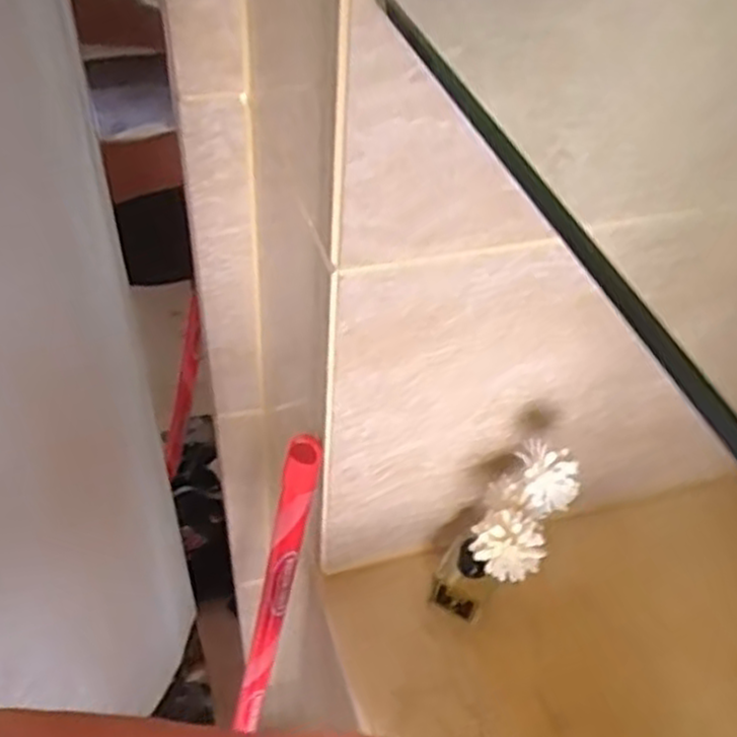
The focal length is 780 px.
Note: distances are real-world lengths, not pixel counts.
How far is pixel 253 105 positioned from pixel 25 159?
193 mm

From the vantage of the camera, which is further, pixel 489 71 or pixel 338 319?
pixel 338 319

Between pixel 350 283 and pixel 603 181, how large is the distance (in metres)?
0.127

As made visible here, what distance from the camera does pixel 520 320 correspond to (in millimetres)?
429

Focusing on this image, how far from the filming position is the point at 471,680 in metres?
0.507

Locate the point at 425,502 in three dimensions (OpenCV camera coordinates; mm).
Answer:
(39, 92, 526)

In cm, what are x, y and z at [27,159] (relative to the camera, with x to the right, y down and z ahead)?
(-13.6, -8.3, 31.4)

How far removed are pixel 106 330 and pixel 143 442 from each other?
15.2 centimetres

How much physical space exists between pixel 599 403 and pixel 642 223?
0.479ft

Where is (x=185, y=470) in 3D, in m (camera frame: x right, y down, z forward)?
(-0.342, 0.191, 1.429)

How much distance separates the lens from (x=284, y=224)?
1.809 ft

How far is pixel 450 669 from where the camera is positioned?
512 mm

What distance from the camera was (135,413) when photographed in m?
0.596

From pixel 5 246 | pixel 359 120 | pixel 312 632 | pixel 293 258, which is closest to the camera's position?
pixel 359 120

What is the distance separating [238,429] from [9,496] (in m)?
0.193

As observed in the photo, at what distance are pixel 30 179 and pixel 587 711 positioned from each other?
1.450 feet

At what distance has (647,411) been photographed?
536 mm

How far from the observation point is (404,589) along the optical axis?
0.541 meters

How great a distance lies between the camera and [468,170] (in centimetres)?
34.7

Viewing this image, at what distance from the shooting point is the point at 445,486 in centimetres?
51.9

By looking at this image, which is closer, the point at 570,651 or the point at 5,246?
the point at 5,246

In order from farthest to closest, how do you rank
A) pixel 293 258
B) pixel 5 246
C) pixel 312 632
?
pixel 312 632 > pixel 293 258 > pixel 5 246

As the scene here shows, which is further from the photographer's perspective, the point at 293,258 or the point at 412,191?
the point at 293,258
